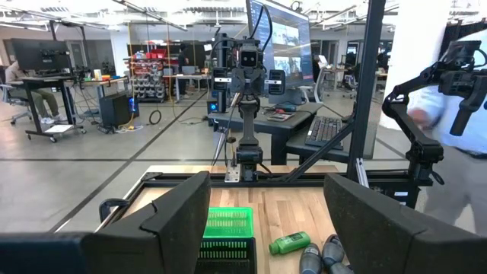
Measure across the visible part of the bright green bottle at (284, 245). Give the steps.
True span: about 9.5 cm
Endpoints: (270, 250), (309, 237)
Span in pixels = sqrt((309 - 270)^2 + (250 - 237)^2) = 41 px
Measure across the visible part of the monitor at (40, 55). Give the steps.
True span: about 41.9 cm
Endpoints: (40, 40), (40, 70)
Span in pixels = 70 - 40 = 30 px
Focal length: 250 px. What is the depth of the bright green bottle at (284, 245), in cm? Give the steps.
Depth = focal length * true span / span in pixels = 250 * 9.5 / 41 = 57.9 cm
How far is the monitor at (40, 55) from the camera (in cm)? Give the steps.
Depth = focal length * true span / span in pixels = 250 * 41.9 / 30 = 349.2 cm
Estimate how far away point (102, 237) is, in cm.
4.0
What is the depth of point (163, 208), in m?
0.071
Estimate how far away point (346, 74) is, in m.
4.593
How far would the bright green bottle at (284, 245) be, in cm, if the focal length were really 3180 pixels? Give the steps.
Depth = focal length * true span / span in pixels = 3180 * 9.5 / 41 = 736.8 cm
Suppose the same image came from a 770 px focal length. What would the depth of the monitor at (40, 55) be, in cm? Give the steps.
Depth = focal length * true span / span in pixels = 770 * 41.9 / 30 = 1075.4 cm
